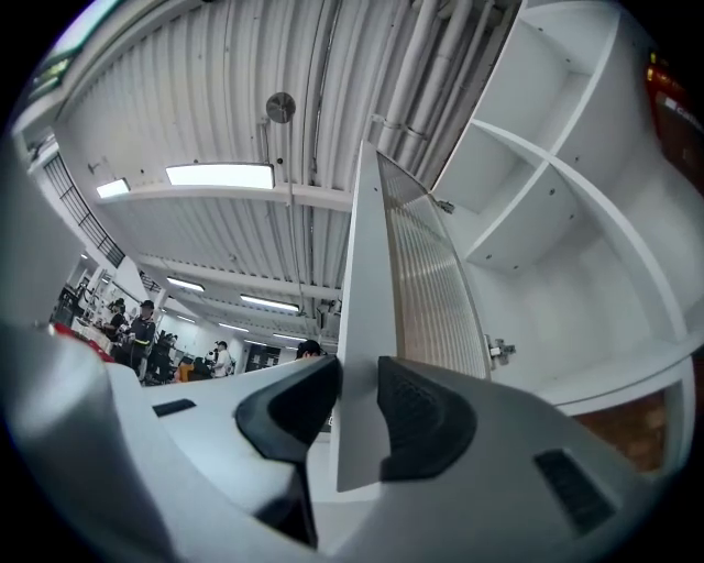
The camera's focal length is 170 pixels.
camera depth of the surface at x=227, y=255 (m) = 2.5
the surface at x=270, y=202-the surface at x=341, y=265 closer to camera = surface at x=270, y=202
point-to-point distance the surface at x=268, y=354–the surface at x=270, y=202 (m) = 4.2
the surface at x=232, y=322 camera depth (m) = 4.2
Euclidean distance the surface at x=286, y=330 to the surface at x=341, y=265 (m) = 3.0
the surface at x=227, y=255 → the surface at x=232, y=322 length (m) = 2.9
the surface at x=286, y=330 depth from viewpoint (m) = 4.3
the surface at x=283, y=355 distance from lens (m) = 4.2
